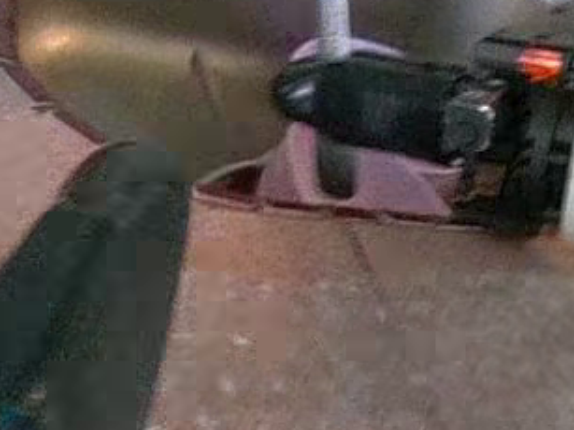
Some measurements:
Relative to the camera, the spot at [182, 45] sits at a depth of 50.2 cm.
Relative to the camera, the spot at [114, 101] sits at a depth of 45.5 cm.
Relative to the camera, the spot at [47, 348] sits at a depth of 6.3 cm.
Relative to the camera, the spot at [447, 376] sits at a depth of 18.9 cm.
Relative to the camera, the spot at [548, 131] sits at a depth of 21.5 cm.
Relative to the camera, the spot at [571, 200] sits at a depth of 20.8 cm.
In camera coordinates, the spot at [457, 272] has a depth of 22.2 cm.
